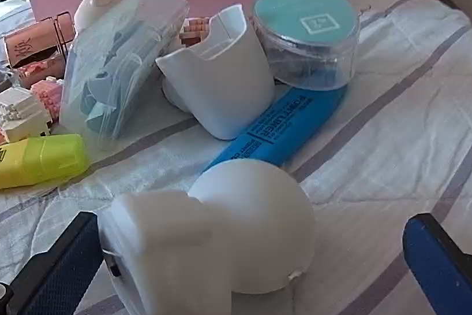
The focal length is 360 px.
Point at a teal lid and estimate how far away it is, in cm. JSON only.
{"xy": [306, 39], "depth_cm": 15.9}
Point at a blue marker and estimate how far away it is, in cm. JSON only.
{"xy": [283, 125], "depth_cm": 16.7}
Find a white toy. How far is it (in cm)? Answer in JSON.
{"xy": [213, 241], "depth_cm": 9.3}
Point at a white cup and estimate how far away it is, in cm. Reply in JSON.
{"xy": [219, 85], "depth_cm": 16.0}
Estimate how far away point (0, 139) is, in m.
0.159
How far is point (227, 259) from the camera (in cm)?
9.5
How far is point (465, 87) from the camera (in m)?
0.204
